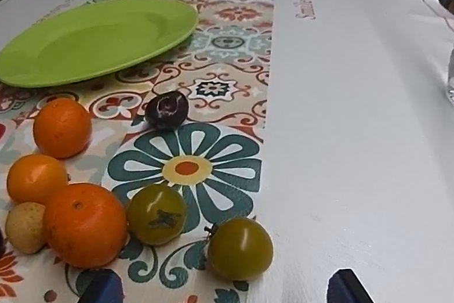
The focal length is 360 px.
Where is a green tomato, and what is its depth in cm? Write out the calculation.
Location: (156, 212)
Endpoints: (156, 184), (156, 245)
Size in pixels = 245 - 184 = 61 px
Actual size ~ 2.8 cm
Depth = focal length * actual size / size in pixels = 360 * 2.8 / 61 = 16.5 cm
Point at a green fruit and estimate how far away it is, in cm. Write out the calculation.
Location: (240, 251)
Endpoints: (207, 249), (272, 249)
Size in pixels = 272 - 207 = 65 px
Actual size ~ 2.8 cm
Depth = focal length * actual size / size in pixels = 360 * 2.8 / 65 = 15.5 cm
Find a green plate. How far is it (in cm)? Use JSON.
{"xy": [98, 39], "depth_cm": 34.8}
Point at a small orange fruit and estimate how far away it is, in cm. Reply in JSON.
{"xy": [82, 217], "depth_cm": 14.6}
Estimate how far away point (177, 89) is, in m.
0.274
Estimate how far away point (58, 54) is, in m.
0.328
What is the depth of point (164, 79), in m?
0.287
